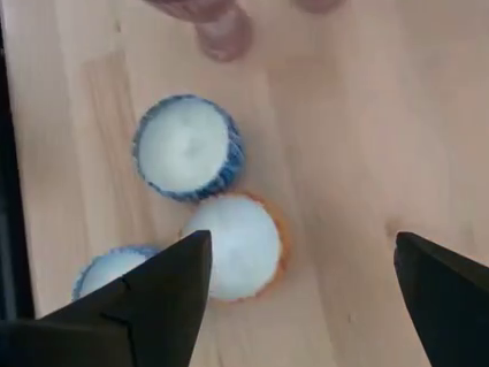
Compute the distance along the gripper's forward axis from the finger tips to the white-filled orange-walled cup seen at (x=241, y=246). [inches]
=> 3.1 in
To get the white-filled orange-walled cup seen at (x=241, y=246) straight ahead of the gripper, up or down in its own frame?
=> down
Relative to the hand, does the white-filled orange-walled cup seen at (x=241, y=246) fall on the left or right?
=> left
